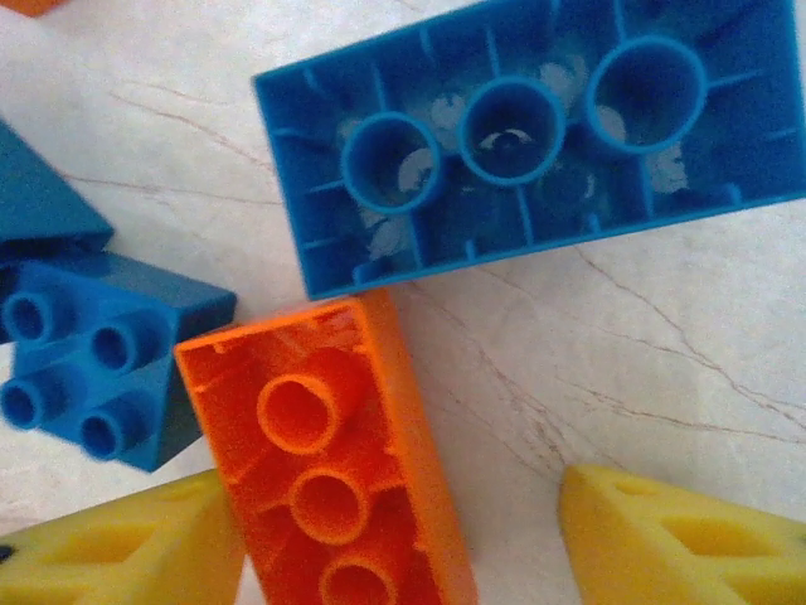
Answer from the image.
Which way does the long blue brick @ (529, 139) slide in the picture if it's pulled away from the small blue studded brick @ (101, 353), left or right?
right
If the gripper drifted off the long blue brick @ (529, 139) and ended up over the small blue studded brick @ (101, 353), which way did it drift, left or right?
left
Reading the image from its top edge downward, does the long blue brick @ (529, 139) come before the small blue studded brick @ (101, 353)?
yes
